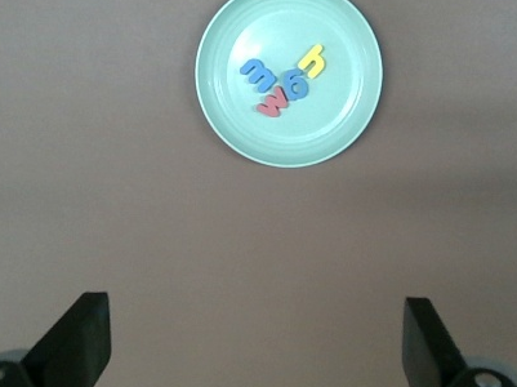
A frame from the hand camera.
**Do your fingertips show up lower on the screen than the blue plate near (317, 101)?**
yes

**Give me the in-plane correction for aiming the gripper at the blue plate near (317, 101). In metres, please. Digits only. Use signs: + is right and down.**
(0.042, -0.063)

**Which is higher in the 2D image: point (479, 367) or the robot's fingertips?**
the robot's fingertips

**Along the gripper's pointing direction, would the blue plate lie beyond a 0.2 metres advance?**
yes

